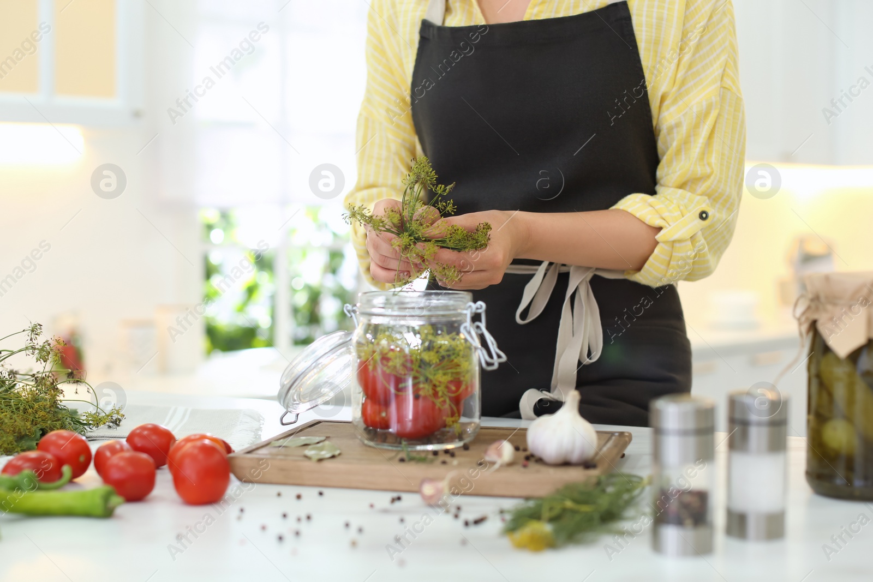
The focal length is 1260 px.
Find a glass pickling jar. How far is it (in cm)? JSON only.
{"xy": [401, 369], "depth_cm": 124.9}
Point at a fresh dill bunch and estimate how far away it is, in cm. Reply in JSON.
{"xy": [422, 223], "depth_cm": 131.0}
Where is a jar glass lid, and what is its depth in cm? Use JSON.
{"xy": [318, 372], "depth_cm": 141.1}
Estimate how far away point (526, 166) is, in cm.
165.4
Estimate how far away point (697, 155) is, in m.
1.550
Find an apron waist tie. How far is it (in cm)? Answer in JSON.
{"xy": [569, 329], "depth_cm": 155.2}
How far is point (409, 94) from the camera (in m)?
1.748
